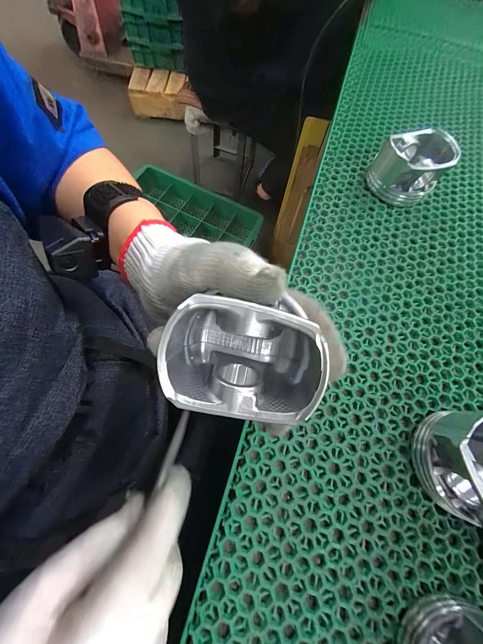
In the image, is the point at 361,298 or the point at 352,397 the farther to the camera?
the point at 361,298

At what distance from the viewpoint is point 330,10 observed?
0.495 metres

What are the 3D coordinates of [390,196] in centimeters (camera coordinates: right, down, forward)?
(17.3, -14.6, 29.0)

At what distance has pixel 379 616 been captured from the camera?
16.6 centimetres

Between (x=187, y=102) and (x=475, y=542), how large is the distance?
1.116 m

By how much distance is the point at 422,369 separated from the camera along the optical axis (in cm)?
22.9

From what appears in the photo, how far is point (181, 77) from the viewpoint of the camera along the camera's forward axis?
3.759ft

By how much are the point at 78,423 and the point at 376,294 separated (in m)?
0.324

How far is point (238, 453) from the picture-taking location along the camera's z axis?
199mm

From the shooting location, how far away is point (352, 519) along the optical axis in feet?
0.610

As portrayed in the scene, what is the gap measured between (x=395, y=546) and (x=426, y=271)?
0.248 meters

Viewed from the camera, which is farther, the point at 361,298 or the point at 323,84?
the point at 323,84

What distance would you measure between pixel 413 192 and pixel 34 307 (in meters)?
0.378

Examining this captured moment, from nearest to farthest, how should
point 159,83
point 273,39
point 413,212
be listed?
point 413,212 < point 273,39 < point 159,83

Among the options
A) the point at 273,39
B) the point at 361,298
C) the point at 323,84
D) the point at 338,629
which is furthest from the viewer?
the point at 323,84

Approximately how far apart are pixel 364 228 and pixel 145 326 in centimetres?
31.6

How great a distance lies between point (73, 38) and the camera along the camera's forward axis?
1196 mm

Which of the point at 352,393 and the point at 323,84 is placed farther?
the point at 323,84

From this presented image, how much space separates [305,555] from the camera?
0.576 ft

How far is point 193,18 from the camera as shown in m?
0.569

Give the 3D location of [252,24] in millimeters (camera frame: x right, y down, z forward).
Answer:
(22, -617, 517)

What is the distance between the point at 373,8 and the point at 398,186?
0.441 metres

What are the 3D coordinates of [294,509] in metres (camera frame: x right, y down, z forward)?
(0.040, 0.141, 0.188)
